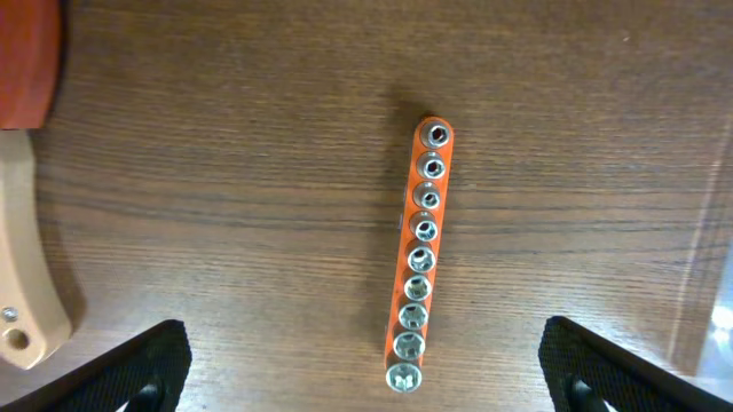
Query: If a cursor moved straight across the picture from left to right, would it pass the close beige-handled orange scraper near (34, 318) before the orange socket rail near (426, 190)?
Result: yes
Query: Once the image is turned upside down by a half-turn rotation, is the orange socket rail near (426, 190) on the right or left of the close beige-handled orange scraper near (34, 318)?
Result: left
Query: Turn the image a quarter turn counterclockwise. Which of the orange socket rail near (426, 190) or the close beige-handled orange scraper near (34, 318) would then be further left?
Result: the orange socket rail
